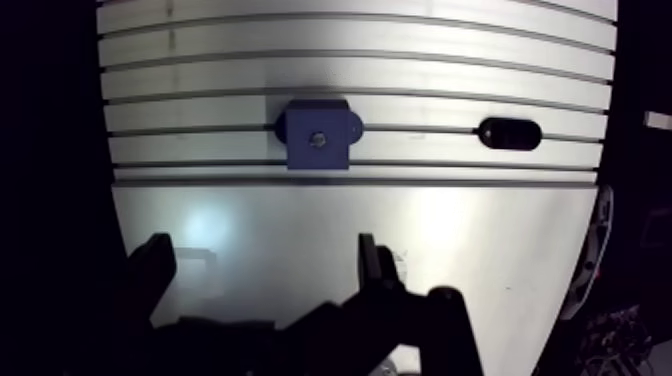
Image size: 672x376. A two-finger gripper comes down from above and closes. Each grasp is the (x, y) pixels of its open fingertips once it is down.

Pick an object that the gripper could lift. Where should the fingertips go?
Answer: [[282, 132], [354, 133]]

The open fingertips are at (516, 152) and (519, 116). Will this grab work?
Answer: Yes

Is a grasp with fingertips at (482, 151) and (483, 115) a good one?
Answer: No

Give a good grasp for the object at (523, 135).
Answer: [[511, 159], [518, 109]]

